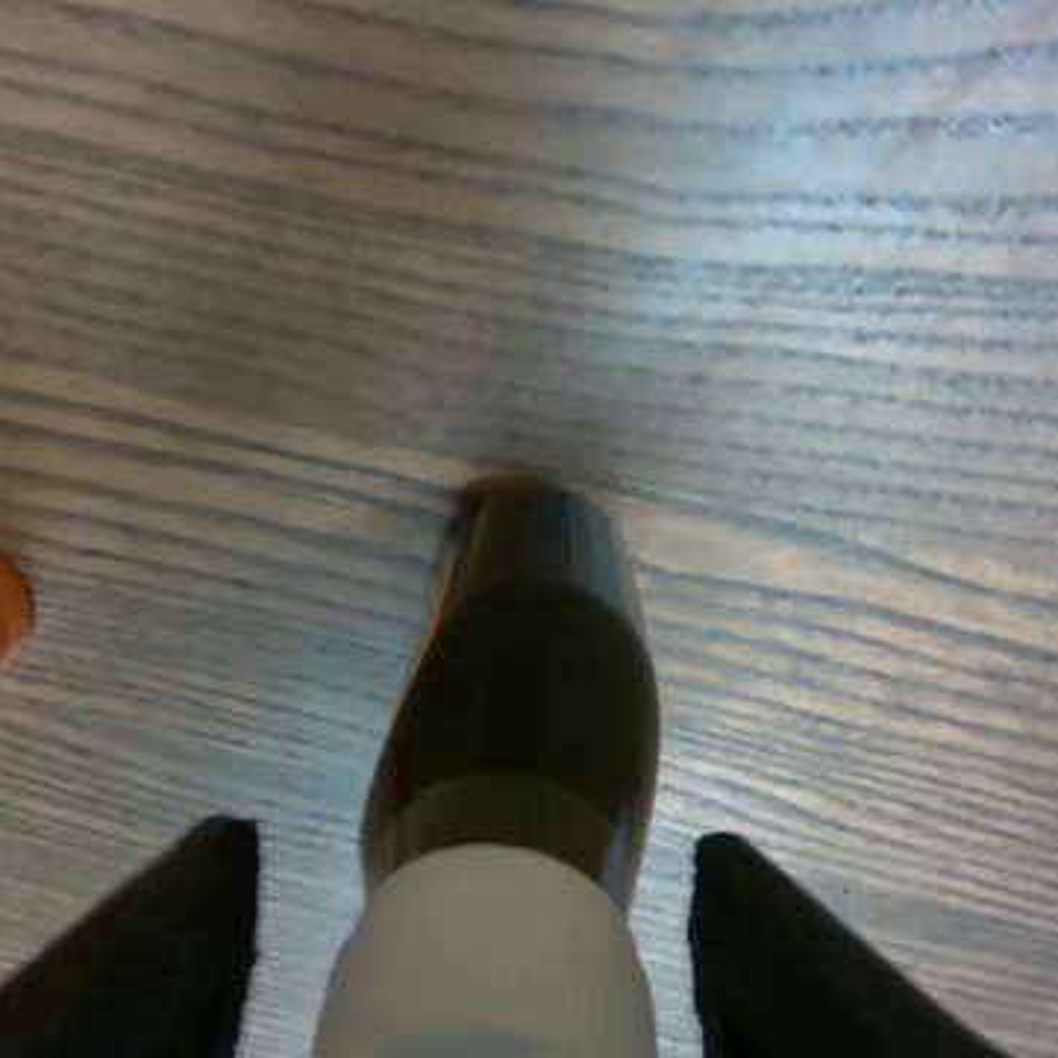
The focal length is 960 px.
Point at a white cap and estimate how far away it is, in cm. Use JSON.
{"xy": [489, 971], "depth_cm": 7.2}
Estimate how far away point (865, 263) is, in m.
0.155
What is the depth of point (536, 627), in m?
0.117
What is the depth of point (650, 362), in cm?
16.3
